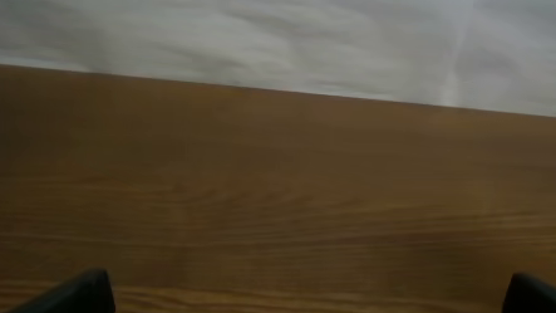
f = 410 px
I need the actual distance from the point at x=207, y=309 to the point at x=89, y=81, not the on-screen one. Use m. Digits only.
0.433
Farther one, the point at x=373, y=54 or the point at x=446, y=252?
point at x=373, y=54
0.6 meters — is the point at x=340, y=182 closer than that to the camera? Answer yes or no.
Yes
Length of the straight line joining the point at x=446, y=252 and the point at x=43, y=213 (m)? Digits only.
0.357
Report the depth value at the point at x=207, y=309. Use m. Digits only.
0.294
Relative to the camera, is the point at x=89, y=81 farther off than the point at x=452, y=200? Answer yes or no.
Yes
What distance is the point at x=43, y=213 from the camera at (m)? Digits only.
0.366
